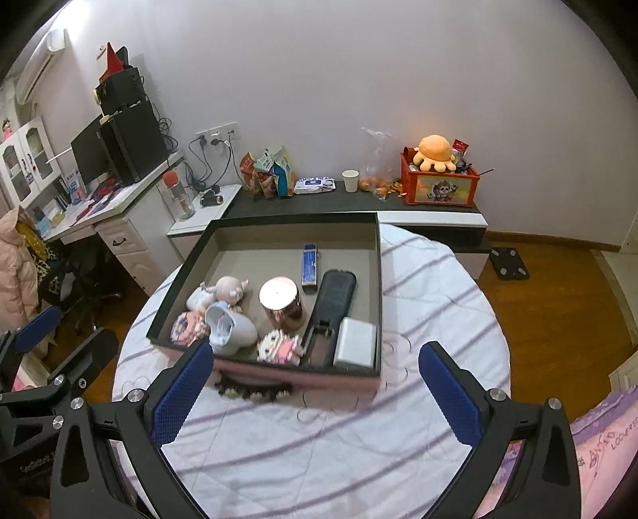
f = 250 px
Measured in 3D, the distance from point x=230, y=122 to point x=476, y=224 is 114.8 centimeters.
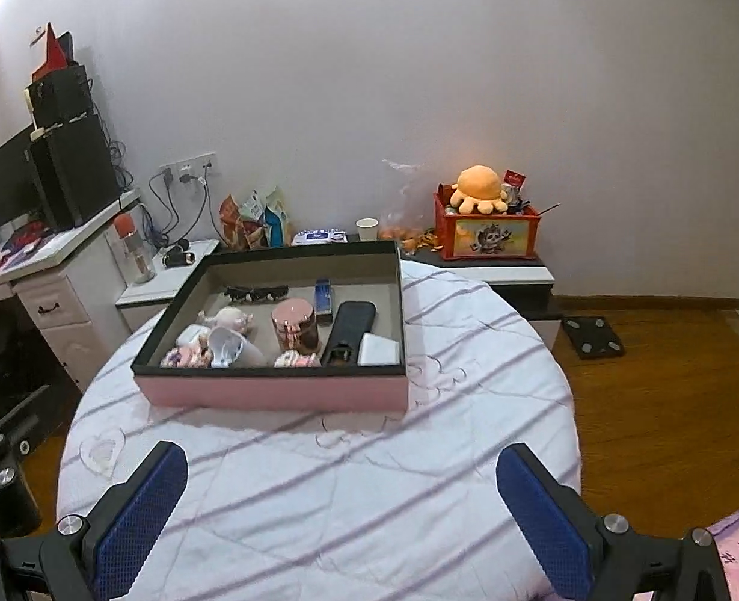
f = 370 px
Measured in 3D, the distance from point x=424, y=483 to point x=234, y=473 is 15.5 centimeters.
